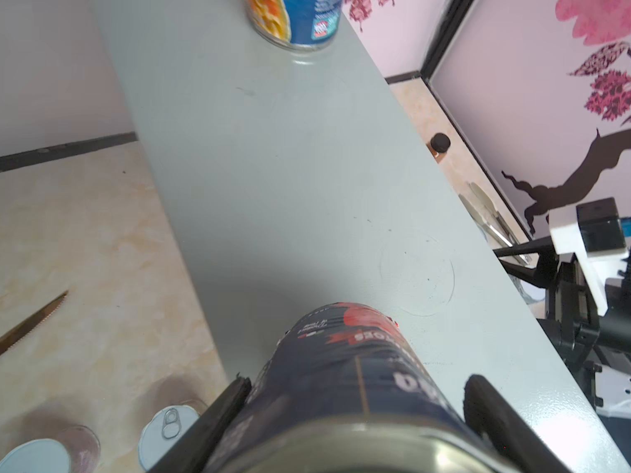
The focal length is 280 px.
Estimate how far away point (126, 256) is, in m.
0.467
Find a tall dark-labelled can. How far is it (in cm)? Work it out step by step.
Location: (299, 25)
Endpoints: (253, 25), (337, 25)
Span in pixels = 337 − 253 = 84 px
True span ≈ 7.2 cm
Depth = focal length × true span ÷ span in pixels = 280 × 7.2 ÷ 84 = 24.0 cm
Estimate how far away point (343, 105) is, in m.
0.243
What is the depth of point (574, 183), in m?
0.658
